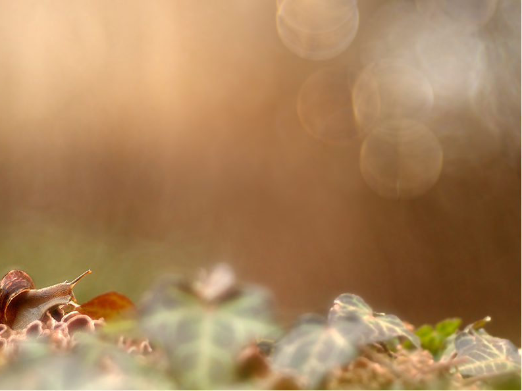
i wonder if the ivy leaf at column 206, row 324 is wider than 70 mm
Reply YES or NO.
Answer:
NO
How do the dried orange leaf at column 108, row 307 and the ivy leaf at column 206, row 324 compare, which is closer to the camera?
Answer:
The ivy leaf
